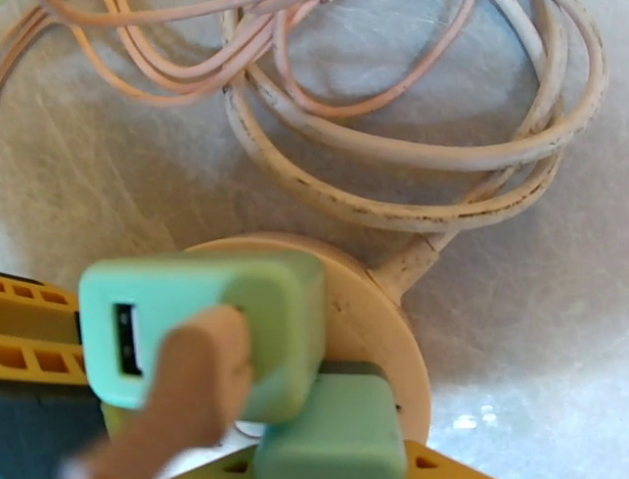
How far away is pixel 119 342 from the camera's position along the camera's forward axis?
6.3 centimetres

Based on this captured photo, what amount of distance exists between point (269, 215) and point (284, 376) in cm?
7.7

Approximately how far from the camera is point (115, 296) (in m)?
0.062

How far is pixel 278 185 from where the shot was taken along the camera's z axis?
131 mm

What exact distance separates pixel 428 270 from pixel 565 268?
51 mm

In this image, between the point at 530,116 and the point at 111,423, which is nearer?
the point at 111,423

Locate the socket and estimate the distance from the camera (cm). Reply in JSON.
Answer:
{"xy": [381, 314], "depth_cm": 10.0}

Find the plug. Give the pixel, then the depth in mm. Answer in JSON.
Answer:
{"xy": [332, 451], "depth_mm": 59}

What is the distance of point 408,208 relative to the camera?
0.115 m

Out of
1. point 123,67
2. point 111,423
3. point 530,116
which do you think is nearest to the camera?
point 111,423

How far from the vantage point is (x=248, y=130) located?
0.119 metres

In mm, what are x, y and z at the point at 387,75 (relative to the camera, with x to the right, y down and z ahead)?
(24, -53, 125)

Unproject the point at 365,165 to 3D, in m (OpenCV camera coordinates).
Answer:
(0.016, -0.023, 0.128)

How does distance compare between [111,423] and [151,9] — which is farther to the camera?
[151,9]

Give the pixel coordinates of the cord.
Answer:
(344, 201)

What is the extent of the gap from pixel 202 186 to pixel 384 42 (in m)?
0.078

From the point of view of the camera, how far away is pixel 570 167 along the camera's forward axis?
121mm

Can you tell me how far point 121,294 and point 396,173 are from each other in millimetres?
92

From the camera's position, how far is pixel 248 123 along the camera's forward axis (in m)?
0.119

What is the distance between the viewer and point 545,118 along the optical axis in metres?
0.113
